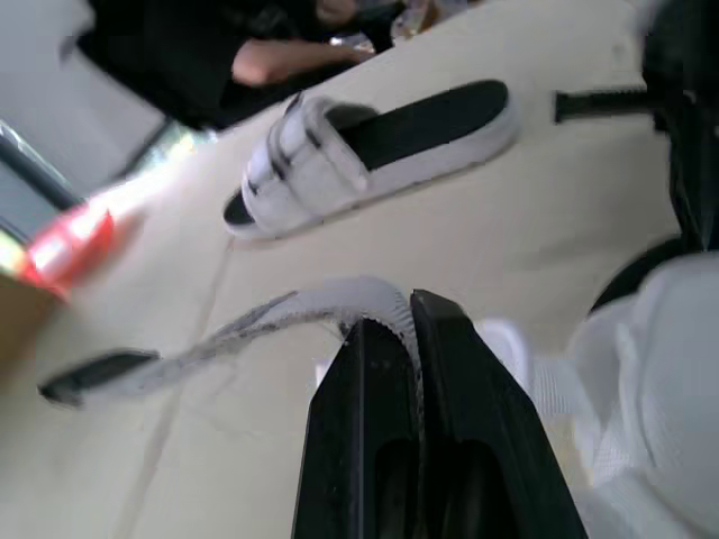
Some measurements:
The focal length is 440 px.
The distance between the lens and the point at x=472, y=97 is 31.2 cm.
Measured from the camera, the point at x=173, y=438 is 23.9 cm away.
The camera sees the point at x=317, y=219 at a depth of 32.2 cm.
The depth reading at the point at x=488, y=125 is 27.9 cm.
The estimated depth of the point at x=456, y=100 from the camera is 31.8 cm.
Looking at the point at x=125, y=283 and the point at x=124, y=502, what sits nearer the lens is the point at x=124, y=502.
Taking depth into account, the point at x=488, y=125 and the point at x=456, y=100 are 5.1 cm apart.
